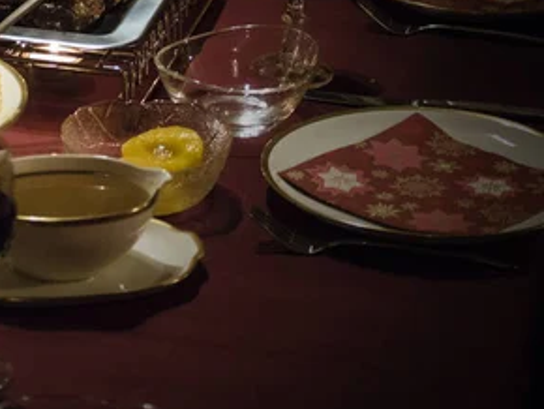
Report the longest visible dimension of the fork @ (359, 242). [metres] No need to be exact. 0.2 metres
how far away is the fork @ (359, 242) from the camera in this shot
[metres] No need to be exact. 1.5 metres
The metal chafing dish @ (70, 51) is how far from the camera, in metres? No need to be exact. 1.6 metres
